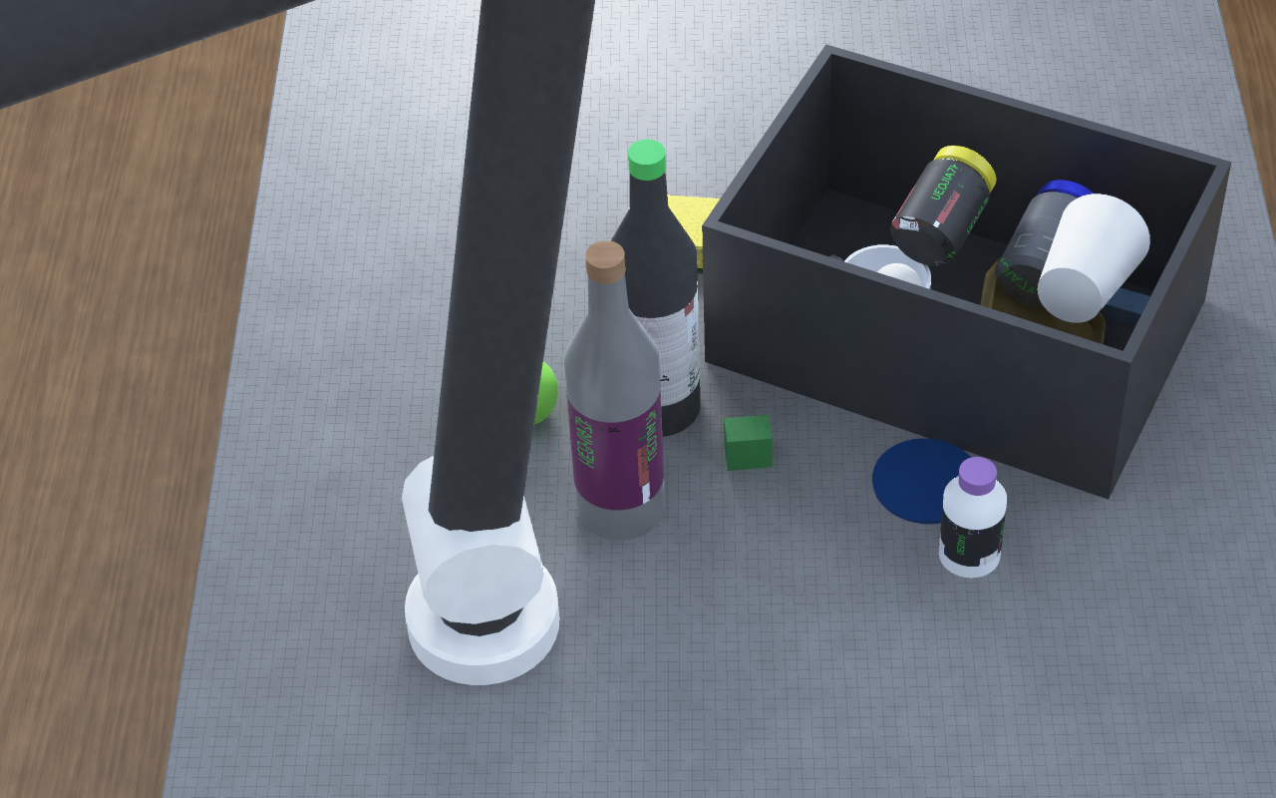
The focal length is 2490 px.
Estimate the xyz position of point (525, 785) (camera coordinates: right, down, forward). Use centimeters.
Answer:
(-8.7, 30.1, 194.5)

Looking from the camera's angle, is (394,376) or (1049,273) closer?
(1049,273)

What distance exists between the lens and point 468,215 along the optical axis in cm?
169.6

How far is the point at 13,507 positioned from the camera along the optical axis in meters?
3.053

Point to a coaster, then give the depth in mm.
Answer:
(916, 478), 2135 mm

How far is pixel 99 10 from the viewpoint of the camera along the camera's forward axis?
1489mm

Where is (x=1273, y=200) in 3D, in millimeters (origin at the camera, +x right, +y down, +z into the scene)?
(850, -265, 3335)

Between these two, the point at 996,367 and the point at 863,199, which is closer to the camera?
the point at 996,367

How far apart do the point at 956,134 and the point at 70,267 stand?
1501mm

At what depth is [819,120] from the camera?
2289 millimetres

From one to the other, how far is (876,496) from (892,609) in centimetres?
12.0

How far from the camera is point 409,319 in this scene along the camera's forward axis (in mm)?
2288

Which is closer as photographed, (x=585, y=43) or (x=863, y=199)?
(x=585, y=43)

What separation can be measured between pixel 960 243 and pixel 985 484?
244 millimetres

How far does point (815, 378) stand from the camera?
2184 mm

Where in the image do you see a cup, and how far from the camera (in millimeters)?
(1092, 256), 2047 millimeters

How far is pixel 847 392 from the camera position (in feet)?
7.144

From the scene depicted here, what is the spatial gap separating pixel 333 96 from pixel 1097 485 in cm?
88.1

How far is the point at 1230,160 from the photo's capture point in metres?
2.393
